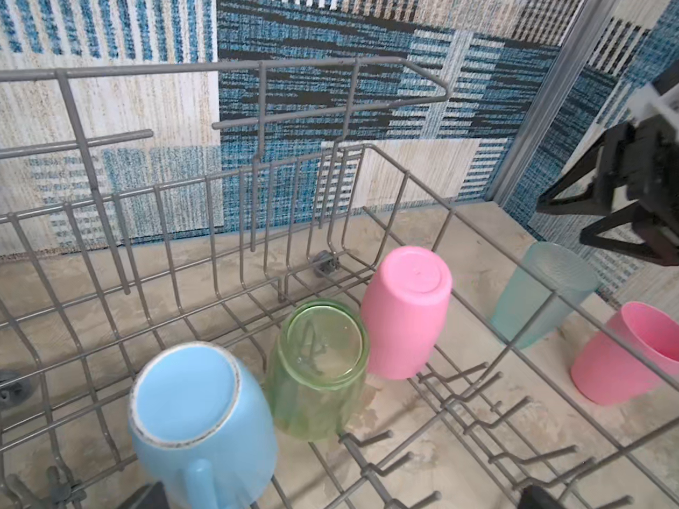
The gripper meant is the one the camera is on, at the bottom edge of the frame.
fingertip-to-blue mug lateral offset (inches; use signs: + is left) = +3
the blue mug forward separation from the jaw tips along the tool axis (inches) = 3
